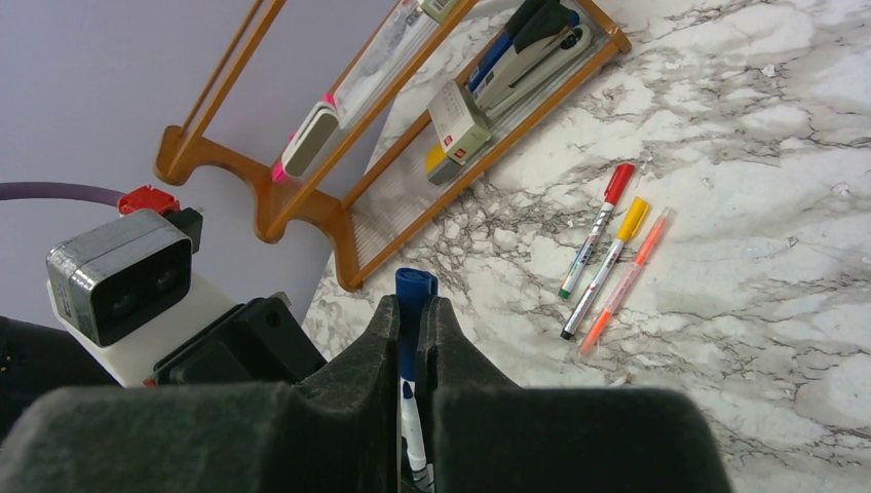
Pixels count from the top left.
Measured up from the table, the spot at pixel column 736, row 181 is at 0.0 cm.
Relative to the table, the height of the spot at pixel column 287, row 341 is 28.0 cm.
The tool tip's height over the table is 28.0 cm.
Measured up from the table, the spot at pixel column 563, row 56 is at 2.2 cm.
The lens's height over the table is 37.6 cm.
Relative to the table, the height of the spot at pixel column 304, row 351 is 27.1 cm.
